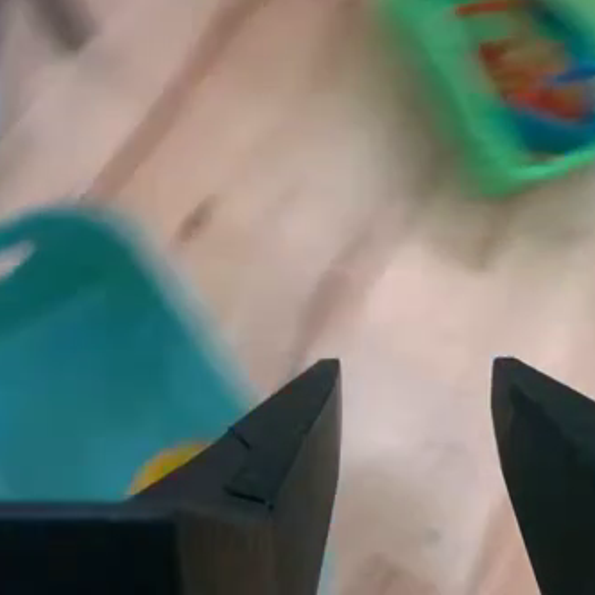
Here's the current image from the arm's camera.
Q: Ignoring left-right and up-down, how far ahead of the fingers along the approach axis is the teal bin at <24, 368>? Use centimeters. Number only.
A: 10.1
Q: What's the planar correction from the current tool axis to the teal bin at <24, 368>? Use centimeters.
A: left by 14.4, down by 5.4
